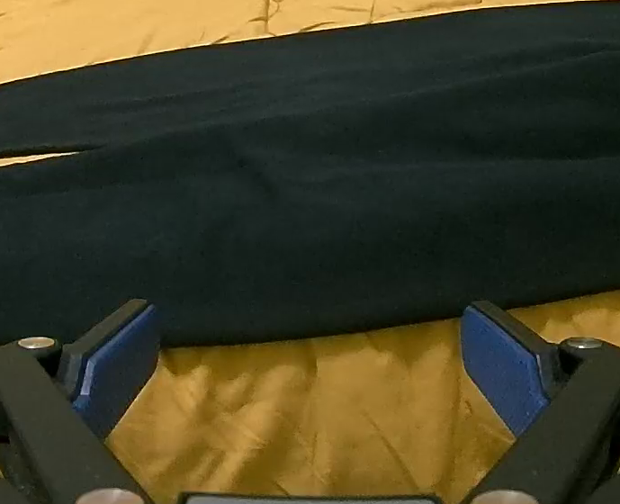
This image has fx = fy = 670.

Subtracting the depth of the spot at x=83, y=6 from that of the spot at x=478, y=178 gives -33 cm.
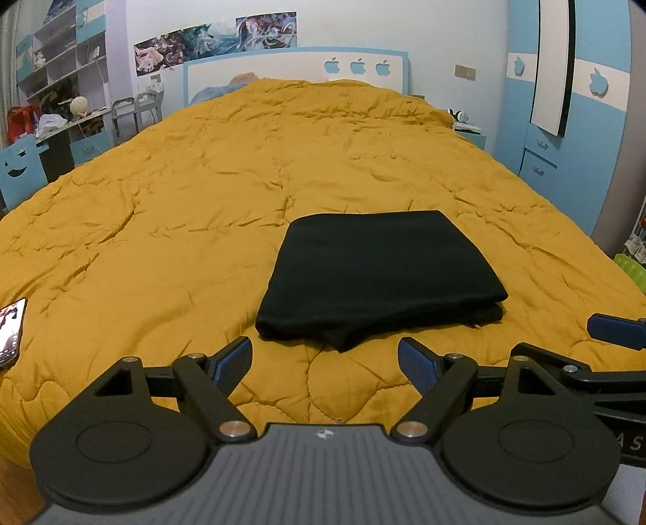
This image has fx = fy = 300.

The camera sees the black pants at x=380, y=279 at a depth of 28 cm.
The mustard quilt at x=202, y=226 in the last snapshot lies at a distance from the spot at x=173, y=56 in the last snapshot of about 209 cm.
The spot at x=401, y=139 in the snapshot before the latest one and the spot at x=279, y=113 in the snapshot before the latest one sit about 8 cm from each other.
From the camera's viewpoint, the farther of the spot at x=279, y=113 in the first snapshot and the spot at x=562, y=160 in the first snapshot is the spot at x=279, y=113 in the first snapshot.
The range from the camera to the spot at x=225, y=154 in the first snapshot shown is 38 cm.
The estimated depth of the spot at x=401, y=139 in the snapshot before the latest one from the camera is 36 cm.
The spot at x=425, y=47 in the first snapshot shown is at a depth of 45 cm.
